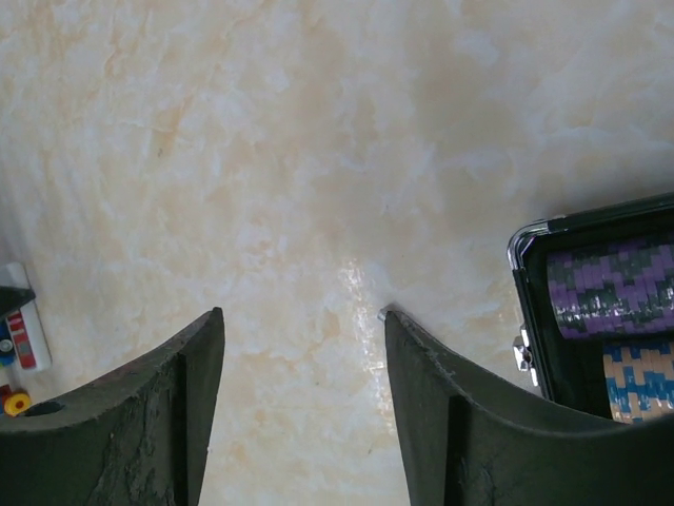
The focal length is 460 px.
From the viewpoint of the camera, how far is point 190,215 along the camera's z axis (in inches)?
14.44

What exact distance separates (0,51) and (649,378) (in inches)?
25.19

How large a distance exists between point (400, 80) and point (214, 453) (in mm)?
342

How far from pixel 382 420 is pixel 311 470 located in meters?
0.084

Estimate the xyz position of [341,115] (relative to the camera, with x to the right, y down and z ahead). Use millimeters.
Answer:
(3, -85, 283)

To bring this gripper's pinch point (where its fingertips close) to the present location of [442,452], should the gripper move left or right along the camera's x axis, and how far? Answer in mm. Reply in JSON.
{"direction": "right", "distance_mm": 31}

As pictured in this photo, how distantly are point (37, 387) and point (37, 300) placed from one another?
0.124 metres

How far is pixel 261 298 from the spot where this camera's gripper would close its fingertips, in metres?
0.198

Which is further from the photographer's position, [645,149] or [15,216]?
[15,216]

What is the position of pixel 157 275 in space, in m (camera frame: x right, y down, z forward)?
(-0.161, 0.020, 0.401)

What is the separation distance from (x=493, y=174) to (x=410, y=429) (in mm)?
169

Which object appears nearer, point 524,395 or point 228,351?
point 524,395

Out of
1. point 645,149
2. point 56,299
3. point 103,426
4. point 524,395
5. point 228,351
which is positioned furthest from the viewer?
point 56,299

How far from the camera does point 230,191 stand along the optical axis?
34.0cm

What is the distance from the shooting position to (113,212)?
42.0cm

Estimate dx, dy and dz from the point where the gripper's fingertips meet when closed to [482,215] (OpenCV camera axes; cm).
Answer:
(8.9, -4.2, 10.1)

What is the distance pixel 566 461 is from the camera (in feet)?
0.160

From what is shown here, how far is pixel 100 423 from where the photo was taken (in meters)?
0.061

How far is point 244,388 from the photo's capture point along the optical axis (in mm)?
366

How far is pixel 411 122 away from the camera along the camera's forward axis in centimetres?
26.2

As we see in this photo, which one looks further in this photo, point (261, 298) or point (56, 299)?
point (56, 299)

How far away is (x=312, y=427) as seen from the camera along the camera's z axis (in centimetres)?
33.5

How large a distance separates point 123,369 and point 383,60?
0.230 m

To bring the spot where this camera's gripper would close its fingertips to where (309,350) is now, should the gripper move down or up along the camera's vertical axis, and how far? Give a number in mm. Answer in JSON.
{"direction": "down", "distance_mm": 48}

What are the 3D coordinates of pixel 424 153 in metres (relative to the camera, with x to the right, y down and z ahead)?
(0.049, -0.056, 0.260)

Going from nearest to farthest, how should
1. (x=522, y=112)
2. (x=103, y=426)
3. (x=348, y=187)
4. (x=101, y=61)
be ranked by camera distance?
(x=103, y=426) → (x=522, y=112) → (x=348, y=187) → (x=101, y=61)

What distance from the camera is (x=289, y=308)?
1.078 ft
